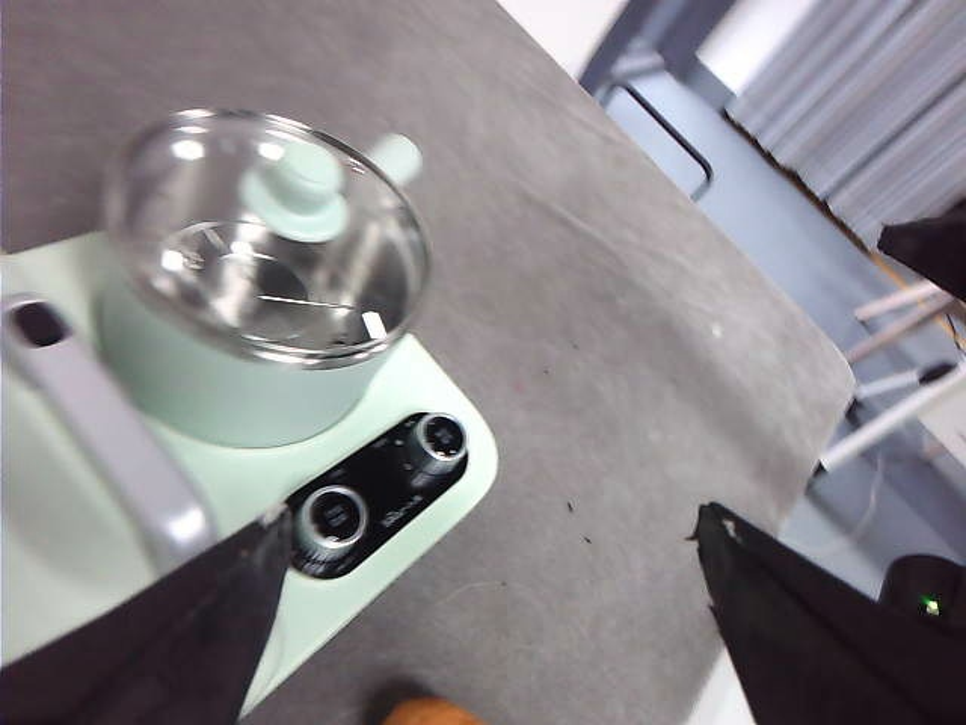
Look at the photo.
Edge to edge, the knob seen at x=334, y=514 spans 0.04 m.
